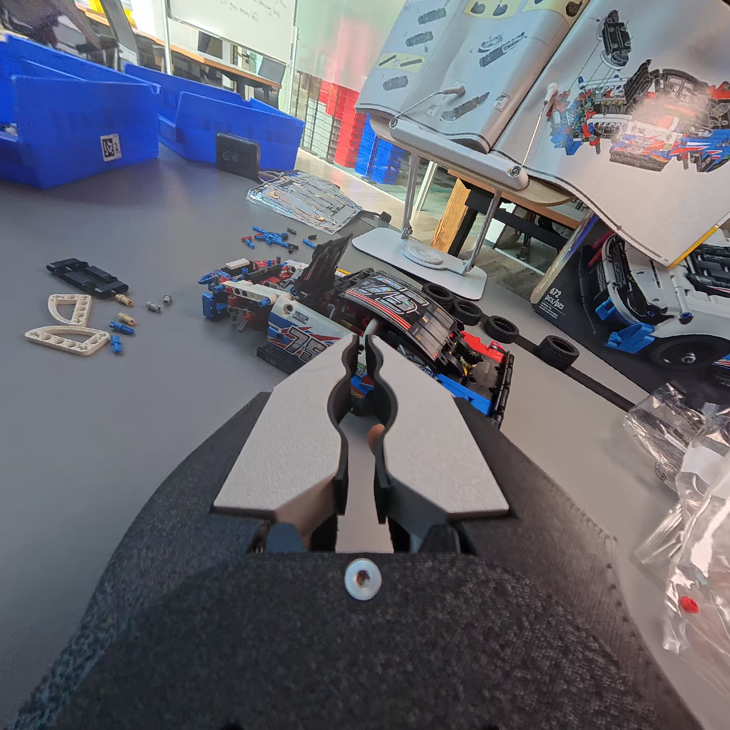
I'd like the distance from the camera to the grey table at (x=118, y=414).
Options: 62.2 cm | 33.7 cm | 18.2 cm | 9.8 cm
18.2 cm
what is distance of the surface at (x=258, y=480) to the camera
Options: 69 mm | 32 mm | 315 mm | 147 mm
69 mm
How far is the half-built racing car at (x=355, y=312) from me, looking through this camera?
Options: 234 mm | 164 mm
234 mm
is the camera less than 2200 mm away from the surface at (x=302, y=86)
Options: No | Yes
No
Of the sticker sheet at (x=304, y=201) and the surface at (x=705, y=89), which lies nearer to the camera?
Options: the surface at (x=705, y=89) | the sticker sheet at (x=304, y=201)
the surface at (x=705, y=89)
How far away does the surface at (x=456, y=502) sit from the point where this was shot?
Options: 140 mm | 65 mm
65 mm
